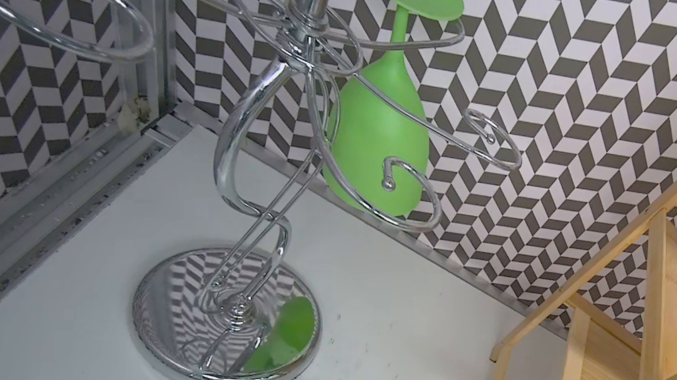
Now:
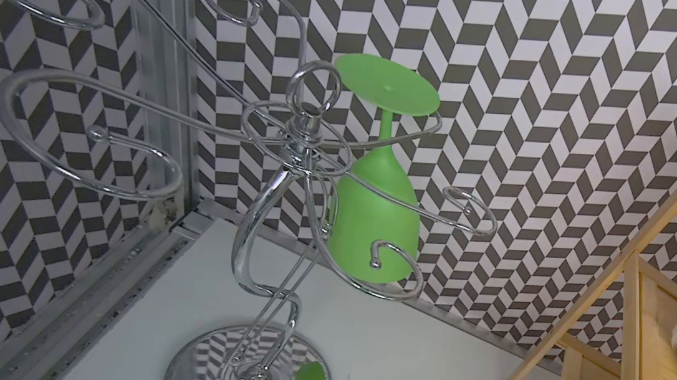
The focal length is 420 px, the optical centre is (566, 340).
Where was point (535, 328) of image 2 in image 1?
[538, 284]
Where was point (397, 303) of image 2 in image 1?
[394, 241]
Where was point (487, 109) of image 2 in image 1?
[510, 31]
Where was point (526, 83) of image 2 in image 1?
[557, 4]
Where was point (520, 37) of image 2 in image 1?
out of view
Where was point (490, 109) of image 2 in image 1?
[514, 30]
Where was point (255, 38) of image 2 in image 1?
out of view
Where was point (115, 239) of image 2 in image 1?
[77, 136]
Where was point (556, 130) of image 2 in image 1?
[585, 64]
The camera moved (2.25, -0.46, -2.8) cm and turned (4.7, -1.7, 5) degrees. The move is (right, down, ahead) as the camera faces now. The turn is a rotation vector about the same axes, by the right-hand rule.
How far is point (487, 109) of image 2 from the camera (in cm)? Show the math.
Same point in image 1: (510, 31)
Lens distortion: small, but non-square pixels can throw off triangulation
Depth ≈ 46.4 cm
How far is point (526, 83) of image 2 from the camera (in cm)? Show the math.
Same point in image 1: (557, 4)
Lens distortion: small, but non-square pixels can throw off triangulation
Depth ≈ 44.4 cm
